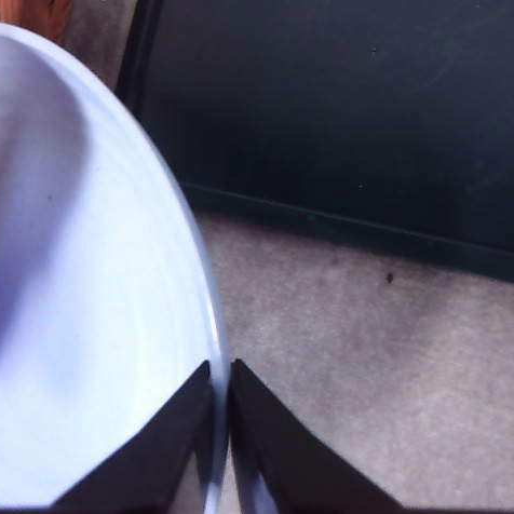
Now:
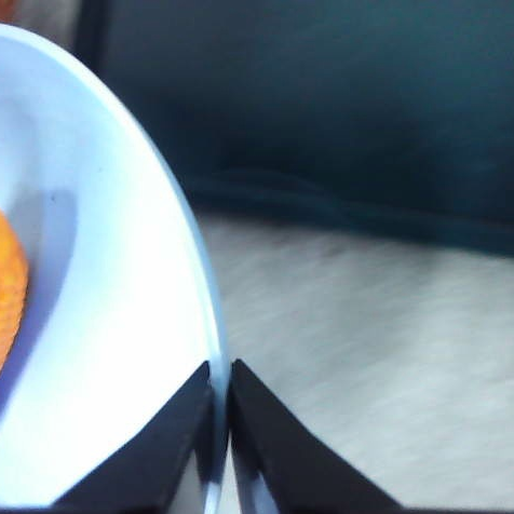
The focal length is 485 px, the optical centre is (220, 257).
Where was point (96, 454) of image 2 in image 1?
hidden
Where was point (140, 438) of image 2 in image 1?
on the gripper
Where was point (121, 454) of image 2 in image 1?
on the gripper
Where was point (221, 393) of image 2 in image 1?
on the gripper
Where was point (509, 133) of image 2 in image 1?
out of view
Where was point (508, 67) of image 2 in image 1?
out of view
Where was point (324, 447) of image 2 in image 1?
on the gripper
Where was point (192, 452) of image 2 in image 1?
on the gripper
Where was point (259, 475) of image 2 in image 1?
on the gripper
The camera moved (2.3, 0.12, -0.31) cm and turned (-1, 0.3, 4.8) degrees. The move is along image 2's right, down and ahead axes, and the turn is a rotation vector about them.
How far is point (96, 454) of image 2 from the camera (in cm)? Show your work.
Same point in image 1: hidden, so can't triangulate
Depth ≈ 15.2 cm
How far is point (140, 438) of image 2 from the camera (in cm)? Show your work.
Same point in image 1: it moves with the camera, so can't triangulate
Depth ≈ 8.2 cm
